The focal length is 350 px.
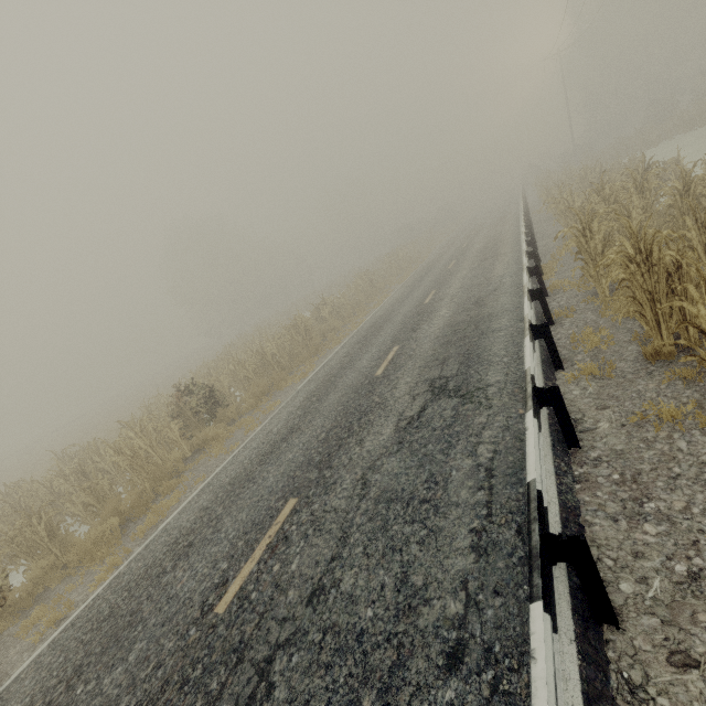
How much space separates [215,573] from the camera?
488cm

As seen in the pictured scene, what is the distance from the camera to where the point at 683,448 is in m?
3.62

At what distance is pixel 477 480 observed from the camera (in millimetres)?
4262

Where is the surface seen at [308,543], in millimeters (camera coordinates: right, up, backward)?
(-575, -2451, -4547)

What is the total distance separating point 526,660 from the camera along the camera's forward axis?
2.53m

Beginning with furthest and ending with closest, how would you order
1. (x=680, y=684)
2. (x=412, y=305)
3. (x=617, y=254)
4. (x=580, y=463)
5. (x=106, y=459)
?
(x=412, y=305) > (x=106, y=459) > (x=617, y=254) > (x=580, y=463) > (x=680, y=684)

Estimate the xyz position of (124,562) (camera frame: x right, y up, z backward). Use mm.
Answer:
(-4511, -4120, -6957)

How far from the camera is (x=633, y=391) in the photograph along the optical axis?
15.4 ft

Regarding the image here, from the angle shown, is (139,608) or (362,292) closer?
(139,608)

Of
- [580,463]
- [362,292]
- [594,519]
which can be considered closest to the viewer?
[594,519]

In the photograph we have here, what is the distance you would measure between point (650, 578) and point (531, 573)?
1314 mm

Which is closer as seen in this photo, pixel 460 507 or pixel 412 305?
pixel 460 507

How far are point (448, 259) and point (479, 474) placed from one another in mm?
19075

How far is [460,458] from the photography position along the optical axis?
474 centimetres

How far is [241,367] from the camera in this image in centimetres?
1471

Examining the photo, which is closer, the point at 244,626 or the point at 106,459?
the point at 244,626

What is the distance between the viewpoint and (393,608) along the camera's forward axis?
3.28 meters

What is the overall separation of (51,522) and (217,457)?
4.00 meters

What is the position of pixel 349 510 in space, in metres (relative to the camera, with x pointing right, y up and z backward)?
(-0.05, -2.12, -4.77)

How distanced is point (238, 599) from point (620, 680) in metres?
3.74

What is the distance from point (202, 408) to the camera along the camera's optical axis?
41.7ft

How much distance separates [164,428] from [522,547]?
1082 cm

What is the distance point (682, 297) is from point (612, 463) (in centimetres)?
245
